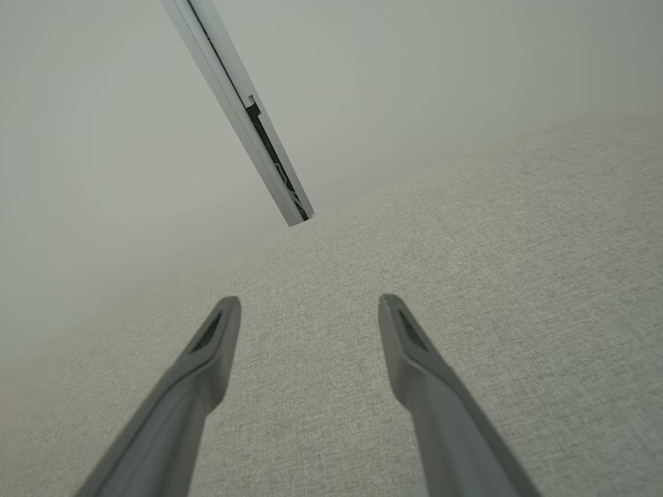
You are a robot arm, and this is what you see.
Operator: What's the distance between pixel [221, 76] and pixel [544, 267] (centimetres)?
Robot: 59.2
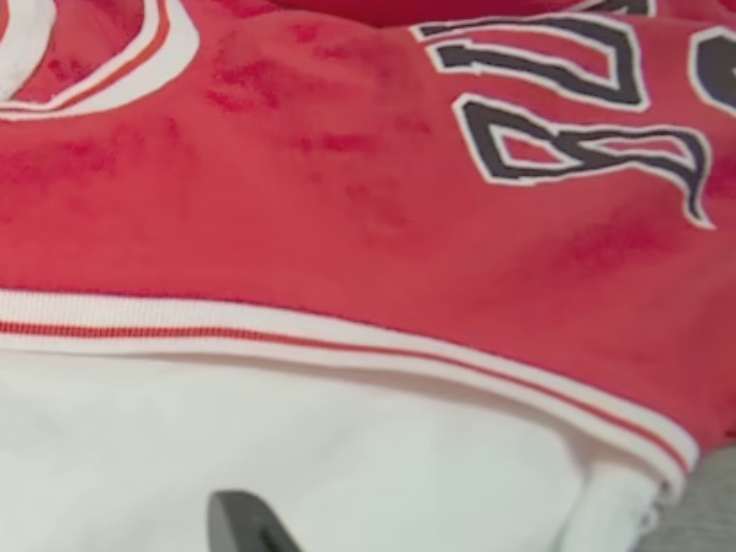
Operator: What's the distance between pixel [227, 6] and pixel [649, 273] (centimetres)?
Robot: 15.1
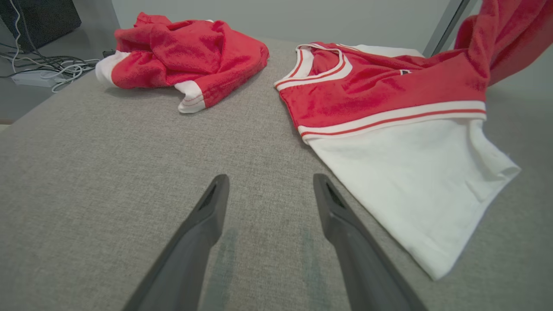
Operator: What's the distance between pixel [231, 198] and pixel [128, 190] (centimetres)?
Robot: 7.3
